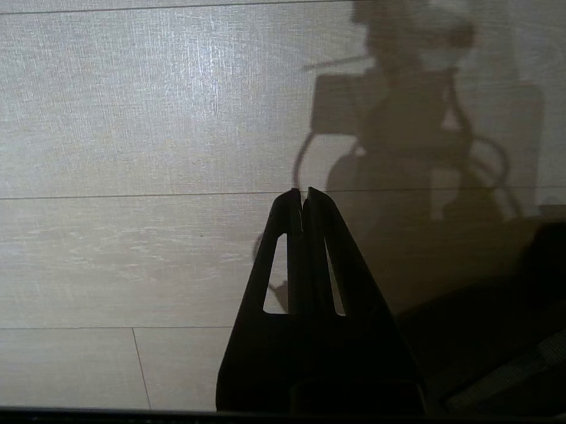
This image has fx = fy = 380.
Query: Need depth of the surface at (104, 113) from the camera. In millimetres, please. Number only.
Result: 408
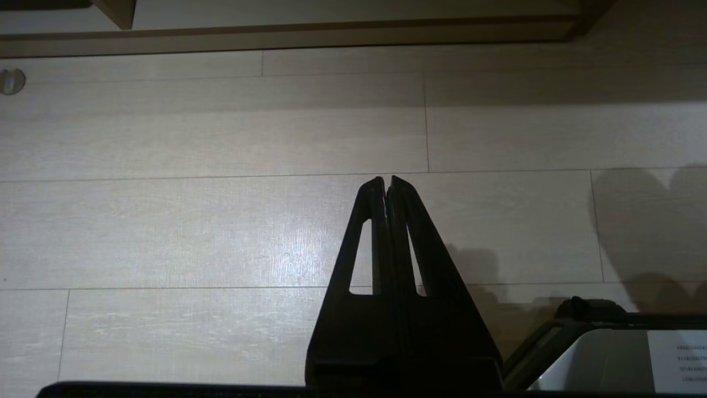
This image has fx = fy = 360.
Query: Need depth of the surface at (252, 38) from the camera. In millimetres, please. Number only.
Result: 656
